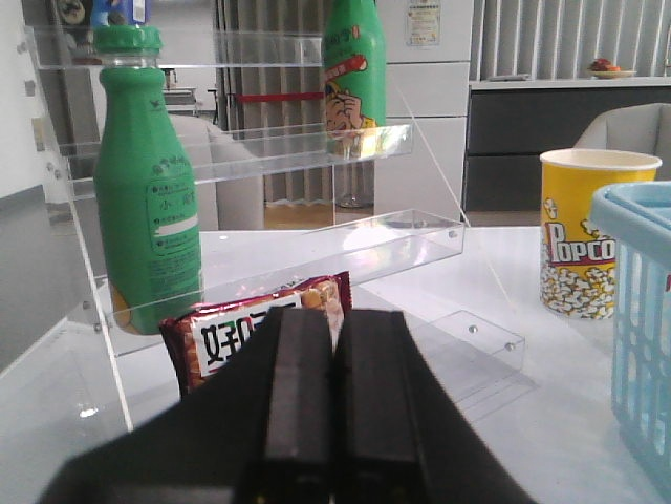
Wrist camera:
the spot at pixel x=358, y=318 vs the spot at pixel x=126, y=87 farther - the spot at pixel x=126, y=87
sensor-to-spot at pixel x=527, y=442 distance - 15.7 inches
the spot at pixel x=572, y=393 or the spot at pixel x=204, y=316 farther away - the spot at pixel x=572, y=393
depth at the spot at pixel x=545, y=447 - 15.4 inches
true distance the spot at pixel x=204, y=316 to the spot at pixel x=471, y=411 - 9.5 inches
the spot at pixel x=471, y=411 camera depth - 17.1 inches
